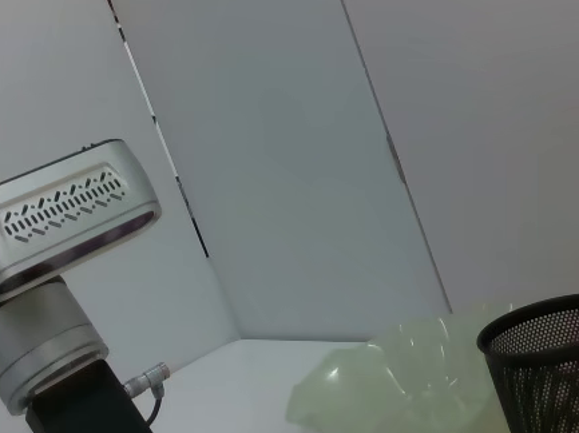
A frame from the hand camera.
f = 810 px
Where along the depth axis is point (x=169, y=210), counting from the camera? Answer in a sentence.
It's 106.4 centimeters away.
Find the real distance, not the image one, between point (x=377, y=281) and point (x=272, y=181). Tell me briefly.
Looks like 16.9 centimeters.
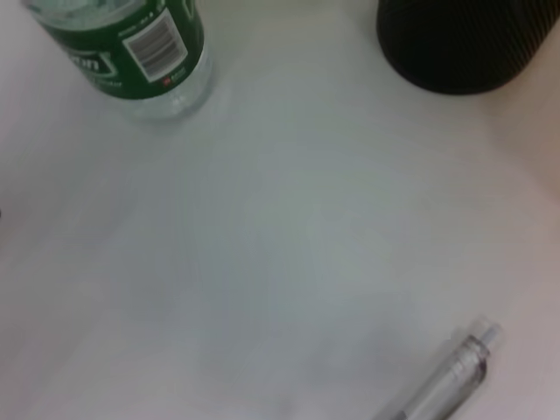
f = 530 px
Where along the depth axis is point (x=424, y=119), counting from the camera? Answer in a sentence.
It's 25.5 centimeters away.
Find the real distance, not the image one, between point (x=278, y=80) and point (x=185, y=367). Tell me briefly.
Looks like 14.4 centimeters.
